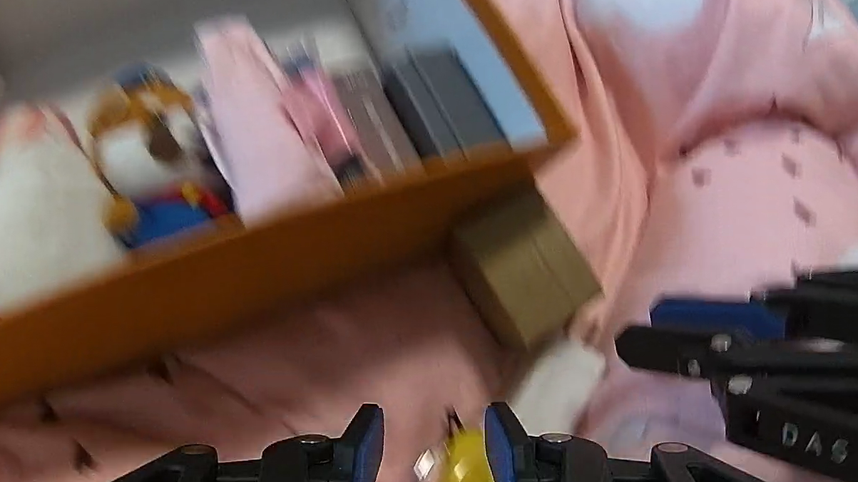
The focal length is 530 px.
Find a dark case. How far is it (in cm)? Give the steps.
Location: (437, 100)
Opposite edges: (402, 126), (476, 86)
Size in pixels = √((476 - 402)² + (126 - 86)²) = 84 px
Real size ≈ 3.8 cm
Distance from the camera = focal length · real size / size in pixels = 530 · 3.8 / 84 = 24.0 cm
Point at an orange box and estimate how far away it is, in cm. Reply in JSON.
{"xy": [207, 306], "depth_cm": 18.6}
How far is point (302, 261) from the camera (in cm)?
19.0
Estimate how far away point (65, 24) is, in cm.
23.3
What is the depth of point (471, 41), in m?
0.22
